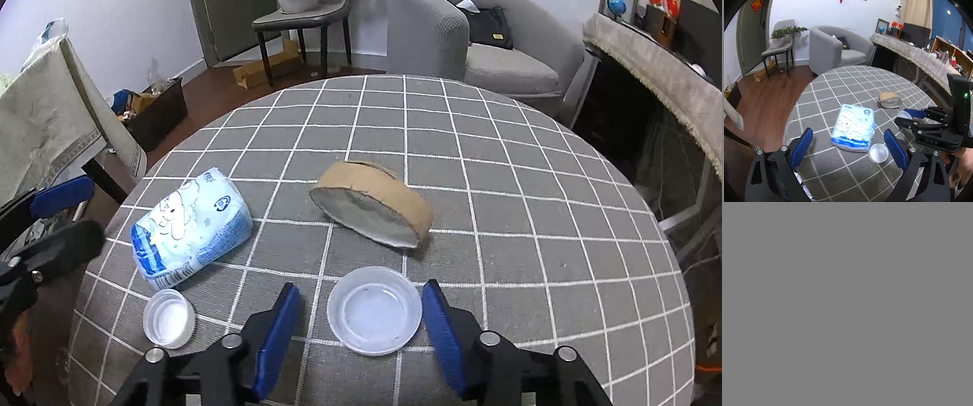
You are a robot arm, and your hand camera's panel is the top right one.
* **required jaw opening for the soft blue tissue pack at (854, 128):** 6.1cm
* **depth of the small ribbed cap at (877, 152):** 12.2cm
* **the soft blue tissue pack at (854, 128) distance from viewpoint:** 13.8cm
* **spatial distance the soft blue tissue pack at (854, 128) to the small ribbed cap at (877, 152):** 5.2cm
